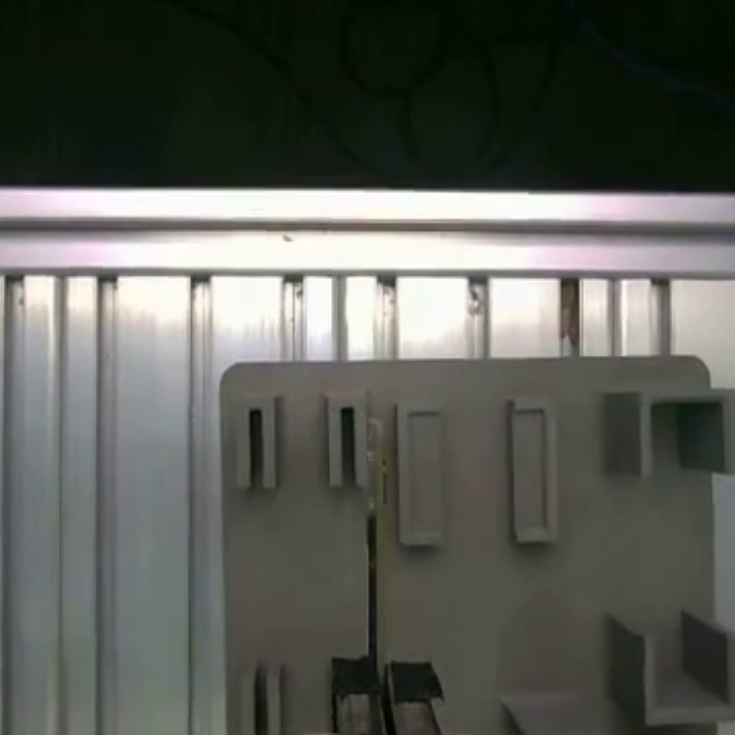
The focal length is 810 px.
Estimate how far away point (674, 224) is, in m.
0.352
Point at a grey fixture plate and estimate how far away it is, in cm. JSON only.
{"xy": [547, 541], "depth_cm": 34.0}
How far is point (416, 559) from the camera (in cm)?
33.9
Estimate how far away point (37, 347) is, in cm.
34.7
